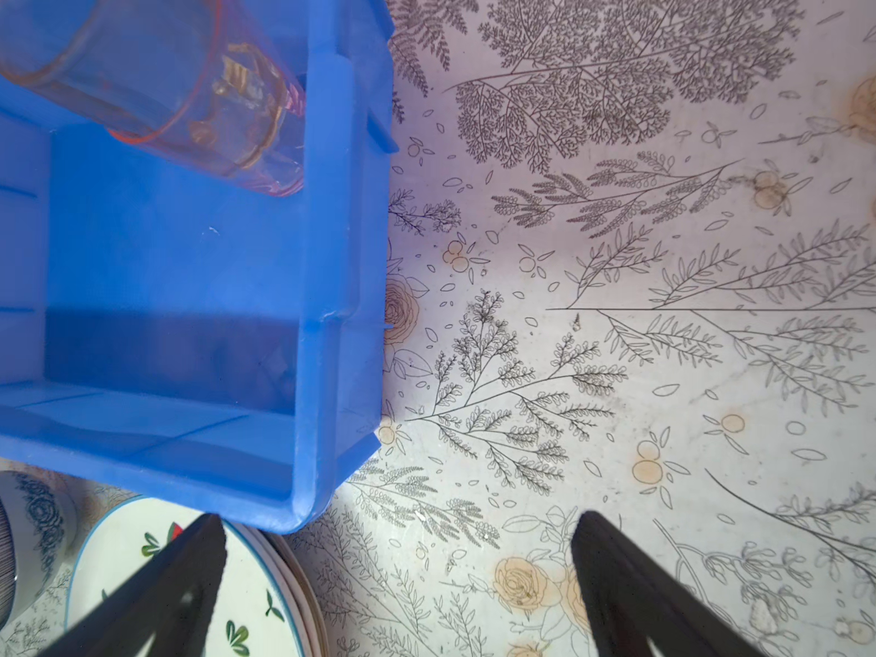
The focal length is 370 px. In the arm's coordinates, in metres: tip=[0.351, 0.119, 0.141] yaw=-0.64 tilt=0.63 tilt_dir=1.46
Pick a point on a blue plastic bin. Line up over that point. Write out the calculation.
Blue plastic bin: at (130, 320)
Going straight down, the gripper lands at: (471, 432)
Gap right in the picture ≈ -0.270 m
Gap up in the picture ≈ 0.067 m
Picture right, in the arm's axes = (cos(yaw), sin(yaw)) = (cos(-0.64), sin(-0.64)) = (0.802, -0.597)
Picture up, in the arm's axes = (-sin(yaw), cos(yaw)) = (0.597, 0.802)
Move = gap right · picture right + gap up · picture up = -0.270 · (0.802, -0.597) + 0.067 · (0.597, 0.802) = (-0.177, 0.215) m
New position = tip + move = (0.351, 0.119) + (-0.177, 0.215) = (0.174, 0.334) m
Length of the move = √((-0.177)² + 0.215²) = 0.278 m
Lined up already (within 0.02 m)? 0.278 ≥ 0.02, so no
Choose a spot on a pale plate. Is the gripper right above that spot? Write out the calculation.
Pale plate: at (133, 532)
Going straight down, the gripper lands at: (471, 432)
Gap right in the picture ≈ -0.228 m
Gap up in the picture ≈ -0.074 m
Picture right, in the arm's axes = (cos(yaw), sin(yaw)) = (cos(-0.64), sin(-0.64)) = (0.802, -0.597)
Picture up, in the arm's axes = (-sin(yaw), cos(yaw)) = (0.597, 0.802)
Move = gap right · picture right + gap up · picture up = -0.228 · (0.802, -0.597) + (-0.074) · (0.597, 0.802) = (-0.227, 0.077) m
New position = tip + move = (0.351, 0.119) + (-0.227, 0.077) = (0.124, 0.196) m
Length of the move = √((-0.227)² + 0.077²) = 0.240 m
Lined up (within 0.02 m)? 0.240 ≥ 0.02, so no
